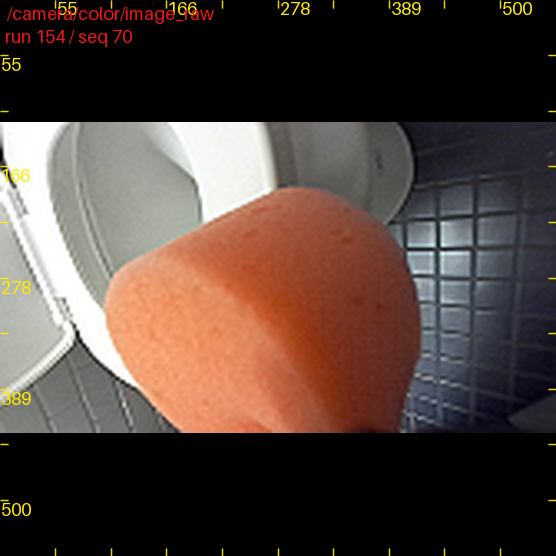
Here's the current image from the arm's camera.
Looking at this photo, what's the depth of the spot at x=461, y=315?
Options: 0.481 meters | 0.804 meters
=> 0.481 meters
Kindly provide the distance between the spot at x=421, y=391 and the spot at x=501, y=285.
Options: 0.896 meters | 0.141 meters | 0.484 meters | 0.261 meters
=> 0.261 meters
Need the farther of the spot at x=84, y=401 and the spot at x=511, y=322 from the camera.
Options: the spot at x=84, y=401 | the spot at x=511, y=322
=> the spot at x=84, y=401
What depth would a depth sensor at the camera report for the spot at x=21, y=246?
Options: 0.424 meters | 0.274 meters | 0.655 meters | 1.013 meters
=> 0.424 meters
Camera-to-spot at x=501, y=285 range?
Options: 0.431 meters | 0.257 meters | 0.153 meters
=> 0.431 meters
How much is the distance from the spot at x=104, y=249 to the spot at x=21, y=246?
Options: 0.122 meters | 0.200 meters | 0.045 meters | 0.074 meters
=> 0.122 meters
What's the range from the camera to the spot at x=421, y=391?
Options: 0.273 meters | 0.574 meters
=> 0.574 meters
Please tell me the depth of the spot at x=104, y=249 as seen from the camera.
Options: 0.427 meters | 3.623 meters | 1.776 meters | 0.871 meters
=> 0.427 meters
